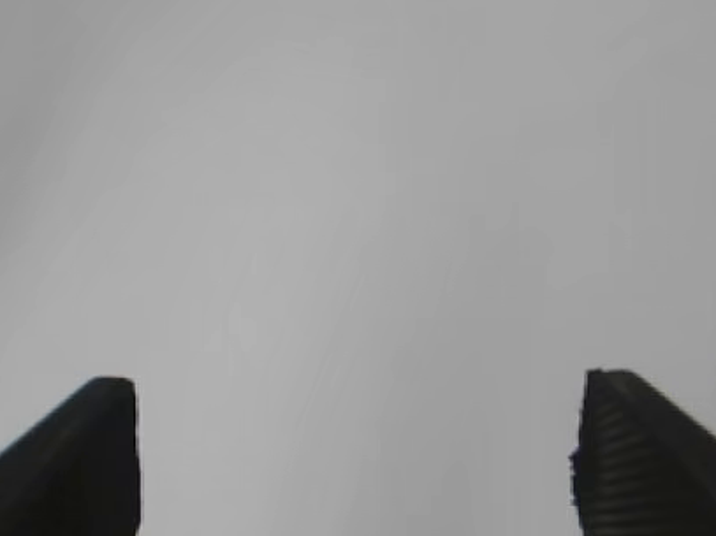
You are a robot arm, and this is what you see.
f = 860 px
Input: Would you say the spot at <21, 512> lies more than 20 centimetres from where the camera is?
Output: no
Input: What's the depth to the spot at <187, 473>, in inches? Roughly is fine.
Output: 17
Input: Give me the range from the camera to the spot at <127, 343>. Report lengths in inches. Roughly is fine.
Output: 18
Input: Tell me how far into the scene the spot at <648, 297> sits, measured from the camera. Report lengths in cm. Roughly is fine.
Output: 51
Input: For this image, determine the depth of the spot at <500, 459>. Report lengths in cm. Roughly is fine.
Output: 45
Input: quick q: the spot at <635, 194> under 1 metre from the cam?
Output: yes
